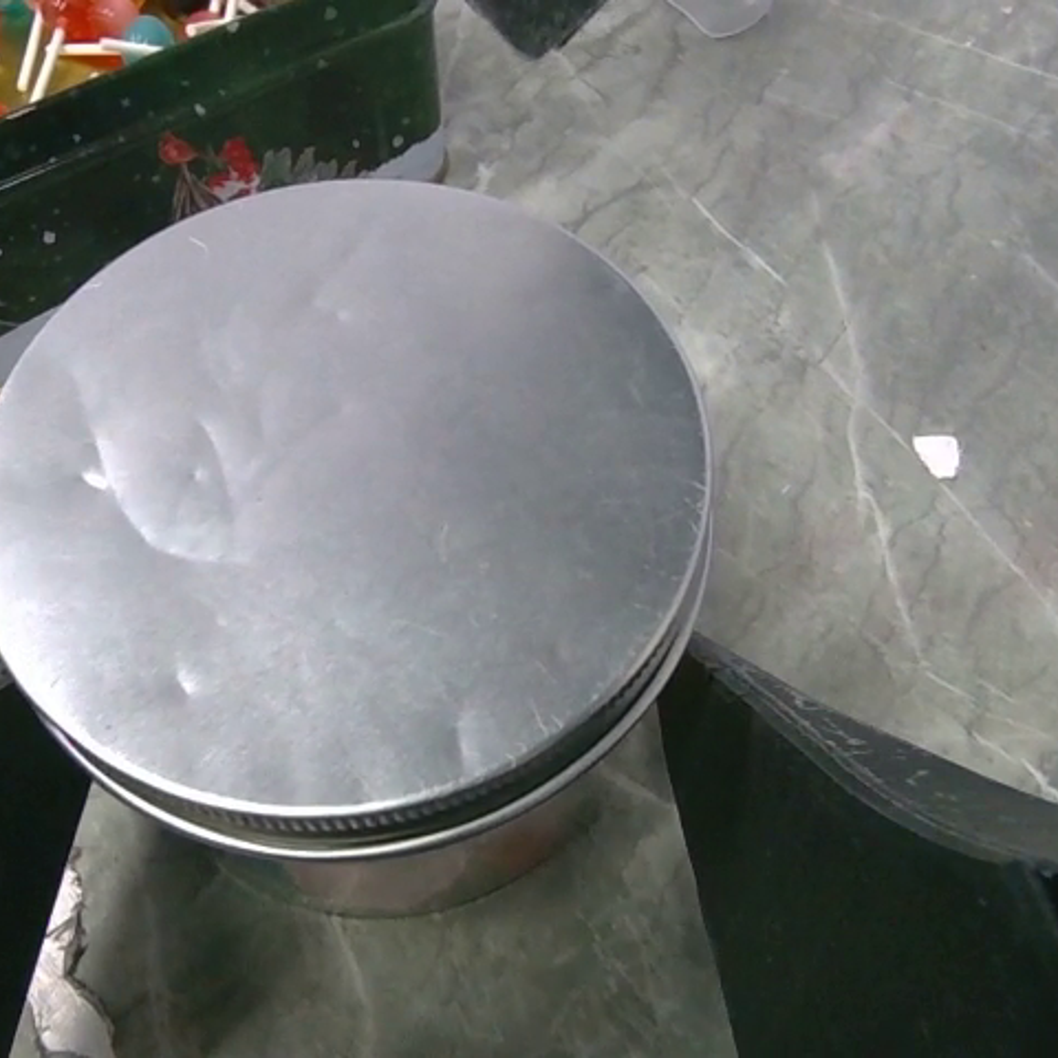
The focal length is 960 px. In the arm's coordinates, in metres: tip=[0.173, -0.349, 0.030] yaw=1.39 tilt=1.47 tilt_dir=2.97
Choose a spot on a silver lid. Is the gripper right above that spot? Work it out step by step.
Silver lid: at (340, 508)
Where the gripper would land: (379, 646)
Gap right in the image ≈ 0.001 m
Gap up in the image ≈ -0.011 m (as if seen from straight overhead; perspective puts the point's pixel above the landing spot)
Image right, in the arm's axes = (cos(yaw), sin(yaw)) = (cos(1.39), sin(1.39)) = (0.180, 0.984)
Image up, in the arm's axes = (-sin(yaw), cos(yaw)) = (-0.984, 0.180)
Move = gap right × image right + gap up × image up = 0.001 × (0.180, 0.984) + (-0.011) × (-0.984, 0.180) = (0.011, -0.001) m
Goal = tip + move = (0.173, -0.349) + (0.011, -0.001) = (0.184, -0.350) m
Length of the move = √(0.011² + (-0.001)²) = 0.011 m
Lined up (within 0.02 m)? 0.011 < 0.02, so yes
